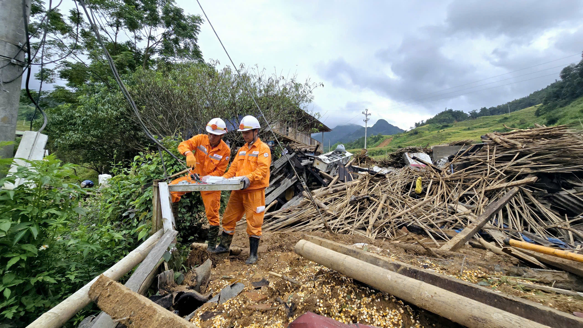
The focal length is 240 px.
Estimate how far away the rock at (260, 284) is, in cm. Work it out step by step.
Opposite edges: (253, 287), (268, 281)
True span ~ 18.5 cm
Span in pixels = sqrt((268 - 253)**2 + (287 - 281)**2) = 16 px
Distance = focal length * true span / span in pixels = 240 * 18.5 / 16 = 277.5 cm
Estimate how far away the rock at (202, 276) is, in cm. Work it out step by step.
Opposite edges: (208, 258), (203, 292)
True span ~ 40.3 cm
Span in pixels = sqrt((208 - 203)**2 + (292 - 258)**2) = 34 px
Distance = focal length * true span / span in pixels = 240 * 40.3 / 34 = 284.5 cm
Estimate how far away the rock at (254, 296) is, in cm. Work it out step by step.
Opposite edges: (244, 292), (265, 300)
True span ~ 23.0 cm
Span in pixels = sqrt((265 - 244)**2 + (300 - 292)**2) = 22 px
Distance = focal length * true span / span in pixels = 240 * 23.0 / 22 = 250.9 cm
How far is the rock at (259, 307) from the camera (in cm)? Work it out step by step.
Opposite edges: (248, 308), (271, 306)
True span ~ 20.8 cm
Span in pixels = sqrt((271 - 248)**2 + (308 - 306)**2) = 23 px
Distance = focal length * true span / span in pixels = 240 * 20.8 / 23 = 217.0 cm
